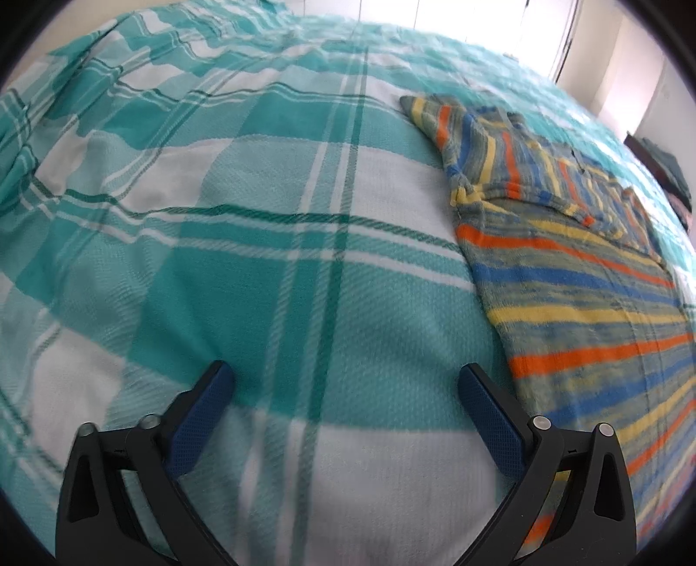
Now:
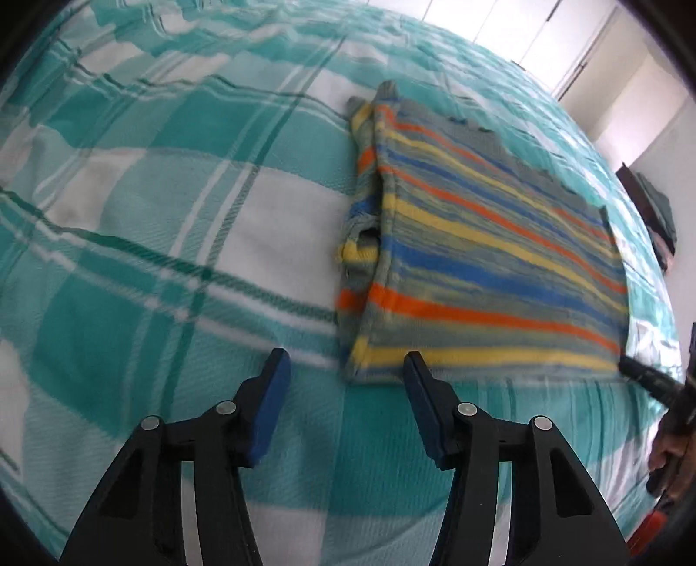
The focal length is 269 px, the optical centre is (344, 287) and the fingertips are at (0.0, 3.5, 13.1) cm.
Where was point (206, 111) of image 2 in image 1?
[285, 109]
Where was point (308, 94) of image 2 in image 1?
[367, 95]
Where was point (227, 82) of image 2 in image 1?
[292, 88]
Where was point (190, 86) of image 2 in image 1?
[258, 92]
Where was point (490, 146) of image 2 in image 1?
[520, 128]
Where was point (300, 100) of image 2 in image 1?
[364, 99]
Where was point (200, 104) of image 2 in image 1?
[276, 104]
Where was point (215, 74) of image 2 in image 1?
[278, 82]
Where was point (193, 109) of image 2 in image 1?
[271, 107]
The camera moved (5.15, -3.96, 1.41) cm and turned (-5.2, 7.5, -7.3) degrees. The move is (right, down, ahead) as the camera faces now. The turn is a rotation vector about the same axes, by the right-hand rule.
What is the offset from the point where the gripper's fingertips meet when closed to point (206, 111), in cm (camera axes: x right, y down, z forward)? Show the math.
Match in image 1: (285, 109)
Lens distortion: too large to triangulate
Depth by eye ~ 15.1 cm
Right of the camera ~ -10.4 cm
Down from the camera ~ -13.3 cm
From the fingertips = (right, down, depth) - fingertips = (-10.4, -13.3, 15.1) - (0.0, 3.5, 13.1) = (-10.4, -16.8, 2.0) cm
Would closing now pinch that exact spot? no
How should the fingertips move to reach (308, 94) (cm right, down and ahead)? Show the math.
Match in image 1: (367, 95)
Lens distortion: too large to triangulate
Depth by eye ~ 18.5 cm
Right of the camera ~ -3.1 cm
Down from the camera ~ -16.5 cm
From the fingertips = (right, down, depth) - fingertips = (-3.1, -16.5, 18.5) - (0.0, 3.5, 13.1) = (-3.1, -20.0, 5.4) cm
Would closing now pinch that exact spot? no
